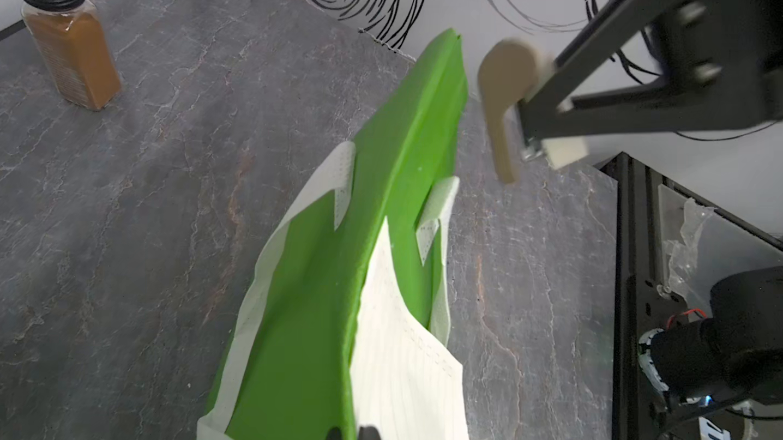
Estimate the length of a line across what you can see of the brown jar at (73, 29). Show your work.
Real size ≈ 5.4 cm
Edges: (38, 47), (98, 17)
Size in pixels = √((98 − 38)² + (47 − 17)²) = 67 px
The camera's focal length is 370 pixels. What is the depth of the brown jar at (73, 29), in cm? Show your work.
Depth = focal length × real size ÷ size in pixels = 370 × 5.4 ÷ 67 = 29.8 cm
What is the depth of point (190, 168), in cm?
35.9
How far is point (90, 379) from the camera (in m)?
0.262
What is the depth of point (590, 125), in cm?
16.3
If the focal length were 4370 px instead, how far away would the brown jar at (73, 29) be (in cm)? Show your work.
Depth = focal length × real size ÷ size in pixels = 4370 × 5.4 ÷ 67 = 352.2 cm
